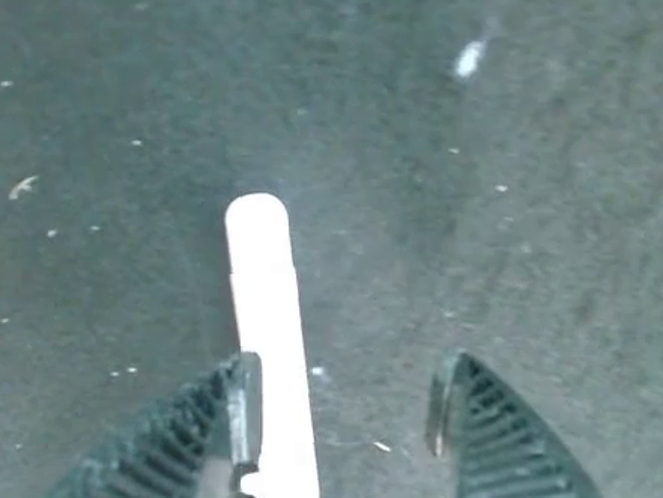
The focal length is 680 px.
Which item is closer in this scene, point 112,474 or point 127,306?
point 112,474

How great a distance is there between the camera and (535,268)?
6.41 inches

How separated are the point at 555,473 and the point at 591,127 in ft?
0.279

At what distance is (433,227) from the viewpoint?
16.0 centimetres

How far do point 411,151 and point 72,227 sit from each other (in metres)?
0.080

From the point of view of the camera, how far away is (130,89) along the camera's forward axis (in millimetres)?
150

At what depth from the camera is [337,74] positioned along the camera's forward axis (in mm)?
150

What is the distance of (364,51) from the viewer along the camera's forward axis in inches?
5.88

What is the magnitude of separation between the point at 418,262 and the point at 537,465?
6.9 centimetres

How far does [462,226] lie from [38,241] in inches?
3.91

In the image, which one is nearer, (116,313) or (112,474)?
(112,474)

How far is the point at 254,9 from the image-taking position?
147 millimetres

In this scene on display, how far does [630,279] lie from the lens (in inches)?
6.45

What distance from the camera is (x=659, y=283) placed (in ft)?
0.538

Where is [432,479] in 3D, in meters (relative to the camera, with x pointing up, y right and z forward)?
(-0.059, 0.026, 0.177)

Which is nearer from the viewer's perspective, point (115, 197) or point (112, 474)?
point (112, 474)

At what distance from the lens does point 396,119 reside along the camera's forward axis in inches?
6.03

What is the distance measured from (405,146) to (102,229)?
72 millimetres

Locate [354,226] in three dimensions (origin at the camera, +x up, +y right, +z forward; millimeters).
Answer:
(5, 5, 159)

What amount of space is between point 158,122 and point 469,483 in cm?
10.1

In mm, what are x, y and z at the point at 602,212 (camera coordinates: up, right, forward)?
(8, 61, 160)
